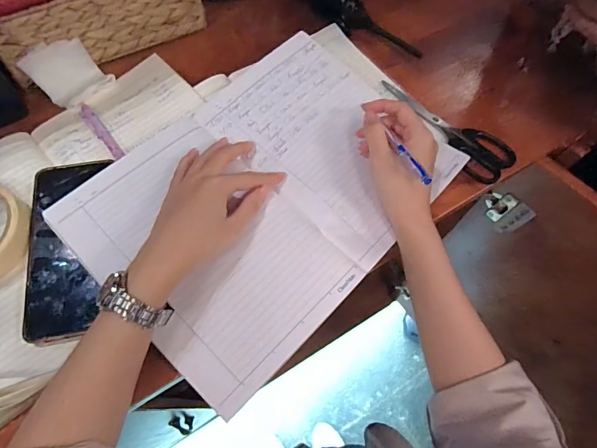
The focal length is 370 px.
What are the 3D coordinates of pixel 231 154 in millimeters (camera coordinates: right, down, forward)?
(-64, -67, 360)

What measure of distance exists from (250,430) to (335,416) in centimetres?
27.8

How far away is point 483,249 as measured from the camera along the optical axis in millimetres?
609

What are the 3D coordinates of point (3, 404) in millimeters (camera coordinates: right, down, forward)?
(-229, 139, 289)

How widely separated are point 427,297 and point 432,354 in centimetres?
5.5

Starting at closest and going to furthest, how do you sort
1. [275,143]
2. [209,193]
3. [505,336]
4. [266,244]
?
[209,193], [266,244], [275,143], [505,336]

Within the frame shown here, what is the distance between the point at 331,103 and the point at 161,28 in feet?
0.794

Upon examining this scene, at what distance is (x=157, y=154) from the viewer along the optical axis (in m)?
0.384

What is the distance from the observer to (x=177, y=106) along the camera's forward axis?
0.414 metres

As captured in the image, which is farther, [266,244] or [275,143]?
[275,143]

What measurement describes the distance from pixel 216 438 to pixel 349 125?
44.82 inches

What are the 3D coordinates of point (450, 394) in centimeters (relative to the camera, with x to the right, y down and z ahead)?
(13.4, 15.0, 32.8)

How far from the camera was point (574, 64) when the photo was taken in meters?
0.471

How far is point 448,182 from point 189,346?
0.298m

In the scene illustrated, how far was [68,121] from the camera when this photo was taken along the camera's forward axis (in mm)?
410

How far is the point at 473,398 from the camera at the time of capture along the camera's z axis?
312 mm

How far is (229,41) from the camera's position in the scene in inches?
19.74

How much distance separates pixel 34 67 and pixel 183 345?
0.350 metres

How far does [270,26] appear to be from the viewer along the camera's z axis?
51.2 cm

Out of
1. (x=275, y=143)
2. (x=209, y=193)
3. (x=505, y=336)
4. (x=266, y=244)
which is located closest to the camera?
(x=209, y=193)

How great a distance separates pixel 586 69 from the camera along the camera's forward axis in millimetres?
464

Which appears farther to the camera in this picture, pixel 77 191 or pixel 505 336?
pixel 505 336
